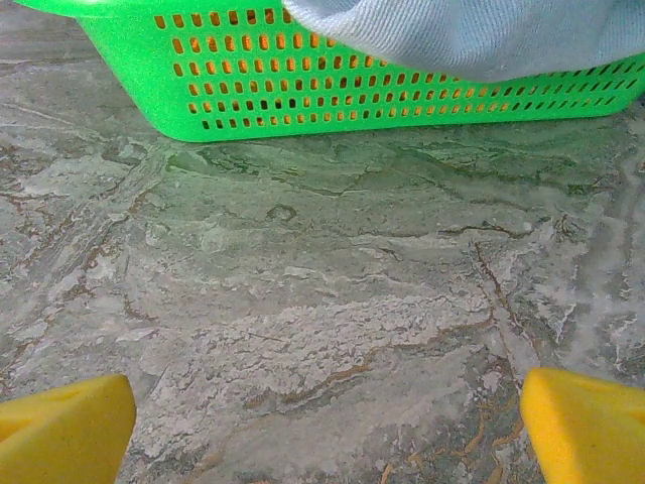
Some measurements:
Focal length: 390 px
Is the separation between the green basket seen at (302, 96) and the tool tip below 0.06 m?
A: Yes B: No
Answer:
B: No
